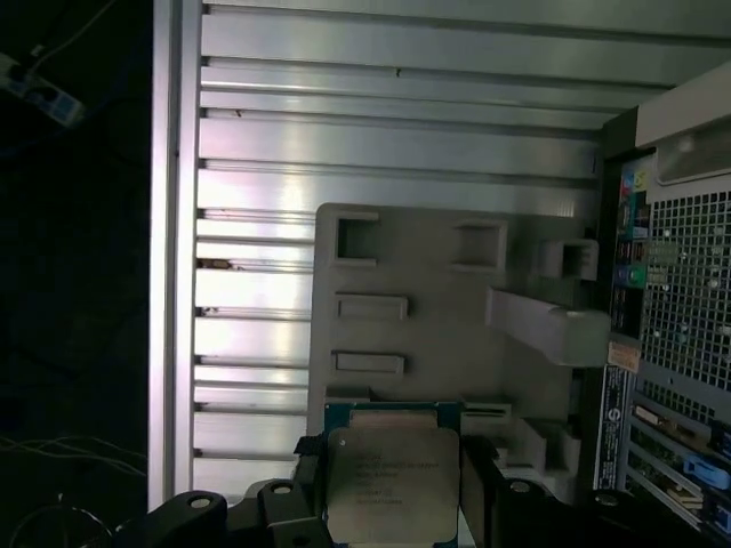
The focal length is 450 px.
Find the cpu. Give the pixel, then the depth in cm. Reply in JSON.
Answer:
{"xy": [393, 502], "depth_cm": 13.9}

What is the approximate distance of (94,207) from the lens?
1155 millimetres

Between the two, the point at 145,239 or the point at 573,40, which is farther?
the point at 145,239

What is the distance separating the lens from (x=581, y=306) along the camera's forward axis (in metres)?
0.37

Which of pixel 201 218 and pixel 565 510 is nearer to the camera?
pixel 565 510

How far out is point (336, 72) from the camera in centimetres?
35.6

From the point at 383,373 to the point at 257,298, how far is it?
118 millimetres

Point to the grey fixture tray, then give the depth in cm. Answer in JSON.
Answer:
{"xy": [434, 274], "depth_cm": 36.3}

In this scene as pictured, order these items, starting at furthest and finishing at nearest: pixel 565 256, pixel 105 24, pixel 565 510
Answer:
pixel 105 24 → pixel 565 256 → pixel 565 510

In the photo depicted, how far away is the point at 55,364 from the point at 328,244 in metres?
1.18

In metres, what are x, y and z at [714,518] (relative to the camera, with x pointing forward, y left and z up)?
(0.252, -0.196, -0.135)

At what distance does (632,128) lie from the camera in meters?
0.32

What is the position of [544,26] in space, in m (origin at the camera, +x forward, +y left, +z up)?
(0.357, -0.143, 0.202)

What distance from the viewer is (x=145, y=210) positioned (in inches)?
45.75

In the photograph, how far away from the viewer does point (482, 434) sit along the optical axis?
37.2 cm

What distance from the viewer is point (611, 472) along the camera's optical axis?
1.211ft

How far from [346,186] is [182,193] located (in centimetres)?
13.1

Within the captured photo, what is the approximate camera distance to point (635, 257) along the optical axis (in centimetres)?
32.9

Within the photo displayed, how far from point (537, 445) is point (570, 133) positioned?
0.25 m
